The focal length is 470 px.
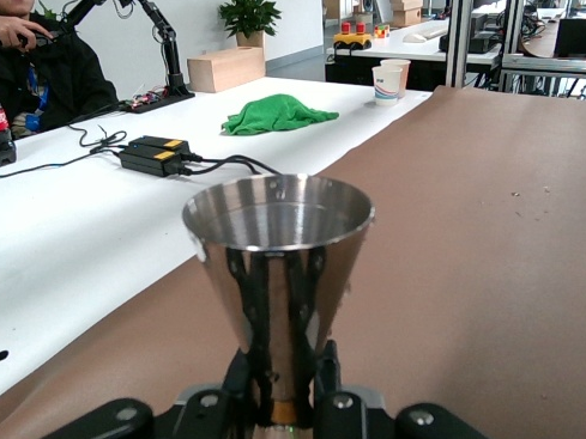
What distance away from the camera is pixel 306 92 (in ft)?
4.095

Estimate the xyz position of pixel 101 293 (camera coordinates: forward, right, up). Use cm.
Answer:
(49.3, -19.8, -7.7)

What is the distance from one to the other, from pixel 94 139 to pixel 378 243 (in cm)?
71.1

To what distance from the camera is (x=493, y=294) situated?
17.15 inches

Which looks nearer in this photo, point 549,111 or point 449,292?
point 449,292

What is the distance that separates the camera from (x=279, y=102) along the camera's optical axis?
0.989 metres

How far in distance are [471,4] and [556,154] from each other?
54.1cm

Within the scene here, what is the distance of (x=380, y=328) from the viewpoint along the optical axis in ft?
1.335

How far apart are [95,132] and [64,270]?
58.0 cm

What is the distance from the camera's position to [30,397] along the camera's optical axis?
35.7cm

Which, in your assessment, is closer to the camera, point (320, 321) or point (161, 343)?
point (320, 321)

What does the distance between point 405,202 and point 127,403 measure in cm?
54.5

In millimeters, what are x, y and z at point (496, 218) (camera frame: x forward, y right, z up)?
(567, 255, 2)

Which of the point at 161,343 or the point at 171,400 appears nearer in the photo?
the point at 171,400

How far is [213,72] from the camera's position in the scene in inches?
51.05

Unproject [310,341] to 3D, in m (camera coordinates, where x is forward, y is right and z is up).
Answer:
(0.120, 0.005, -0.031)

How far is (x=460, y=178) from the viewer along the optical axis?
676mm

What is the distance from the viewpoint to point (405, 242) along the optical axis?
529 mm

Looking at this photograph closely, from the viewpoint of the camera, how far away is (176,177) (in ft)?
2.525

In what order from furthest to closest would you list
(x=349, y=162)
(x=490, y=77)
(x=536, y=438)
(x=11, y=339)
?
(x=490, y=77) > (x=349, y=162) > (x=11, y=339) > (x=536, y=438)

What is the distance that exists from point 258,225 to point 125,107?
1158 millimetres

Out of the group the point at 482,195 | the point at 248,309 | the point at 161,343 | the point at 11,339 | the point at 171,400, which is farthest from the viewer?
the point at 482,195

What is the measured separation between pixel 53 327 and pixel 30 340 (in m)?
0.021
